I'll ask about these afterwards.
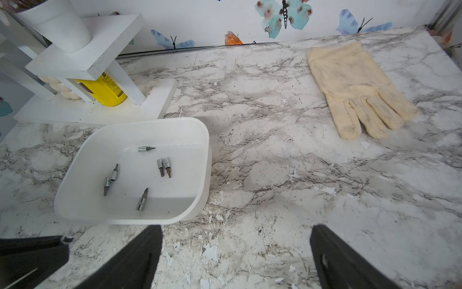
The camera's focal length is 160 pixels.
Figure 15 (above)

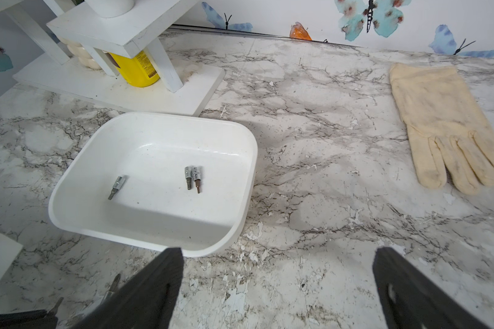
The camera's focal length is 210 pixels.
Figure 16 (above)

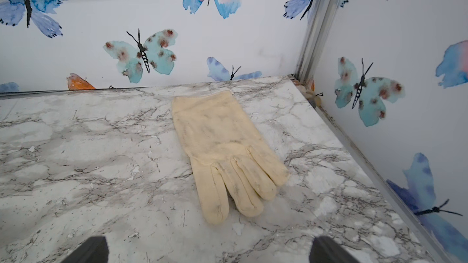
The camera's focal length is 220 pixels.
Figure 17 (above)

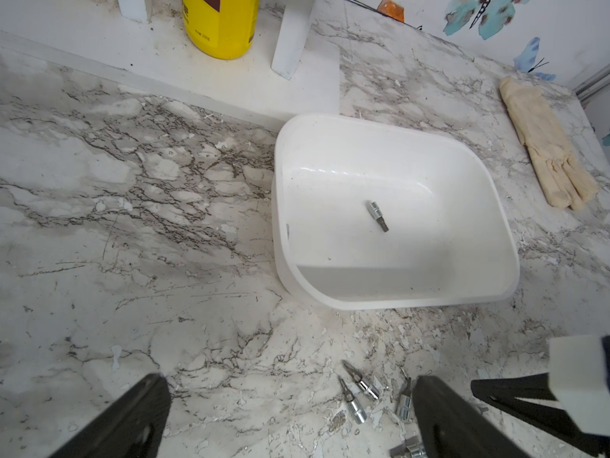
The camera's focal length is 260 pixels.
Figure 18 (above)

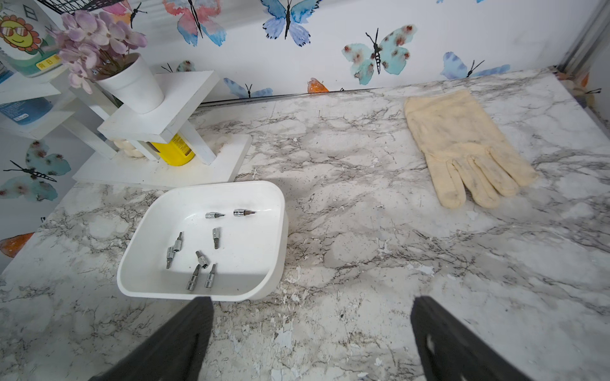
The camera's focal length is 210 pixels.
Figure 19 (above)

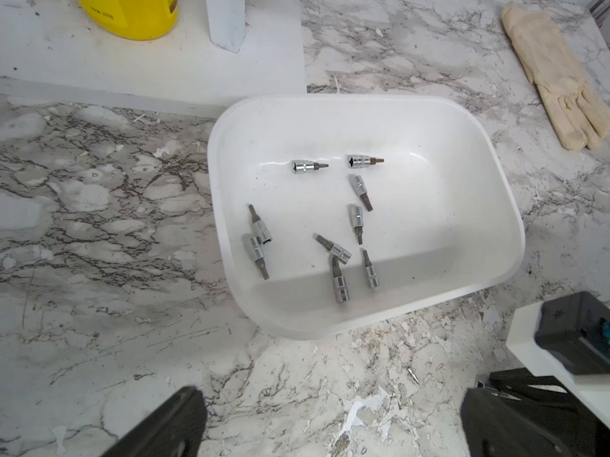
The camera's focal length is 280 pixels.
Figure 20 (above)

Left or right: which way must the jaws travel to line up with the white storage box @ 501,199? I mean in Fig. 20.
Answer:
right
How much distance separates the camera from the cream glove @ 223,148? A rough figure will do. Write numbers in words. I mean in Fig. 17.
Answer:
three hundred thirty-eight millimetres
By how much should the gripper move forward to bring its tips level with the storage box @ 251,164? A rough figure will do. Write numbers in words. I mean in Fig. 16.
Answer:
one hundred fifty-five millimetres
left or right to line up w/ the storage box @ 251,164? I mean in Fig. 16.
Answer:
left
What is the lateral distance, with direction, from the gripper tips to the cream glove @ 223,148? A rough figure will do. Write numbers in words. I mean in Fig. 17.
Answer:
twenty-nine millimetres to the right
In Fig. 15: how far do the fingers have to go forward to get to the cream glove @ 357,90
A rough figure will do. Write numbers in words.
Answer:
two hundred seventy-one millimetres
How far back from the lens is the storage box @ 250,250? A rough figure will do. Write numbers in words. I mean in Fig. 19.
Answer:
three hundred forty-seven millimetres
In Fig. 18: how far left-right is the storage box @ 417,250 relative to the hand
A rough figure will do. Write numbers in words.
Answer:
one hundred forty-eight millimetres to the right
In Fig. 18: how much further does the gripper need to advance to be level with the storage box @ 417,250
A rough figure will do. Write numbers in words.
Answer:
two hundred one millimetres
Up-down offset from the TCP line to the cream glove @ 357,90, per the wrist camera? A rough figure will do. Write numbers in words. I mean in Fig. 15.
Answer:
thirty-two millimetres up
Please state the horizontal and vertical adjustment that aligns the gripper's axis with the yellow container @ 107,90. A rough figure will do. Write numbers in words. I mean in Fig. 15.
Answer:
two hundred eighty-four millimetres to the left and twenty-four millimetres up
